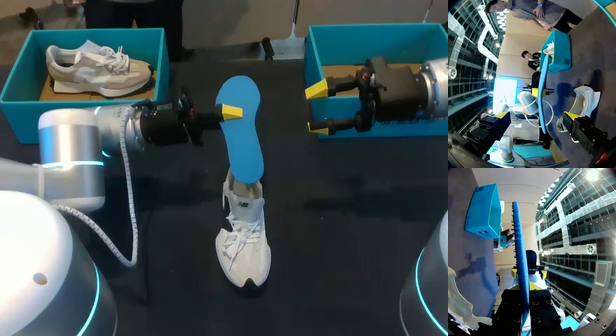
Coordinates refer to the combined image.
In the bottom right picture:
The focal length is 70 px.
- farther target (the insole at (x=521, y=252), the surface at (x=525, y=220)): The surface at (x=525, y=220)
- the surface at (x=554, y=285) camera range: 619 centimeters
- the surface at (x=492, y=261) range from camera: 81 centimeters
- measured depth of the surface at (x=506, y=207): 204 centimeters
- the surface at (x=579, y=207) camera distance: 354 centimeters
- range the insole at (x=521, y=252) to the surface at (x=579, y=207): 562 centimeters
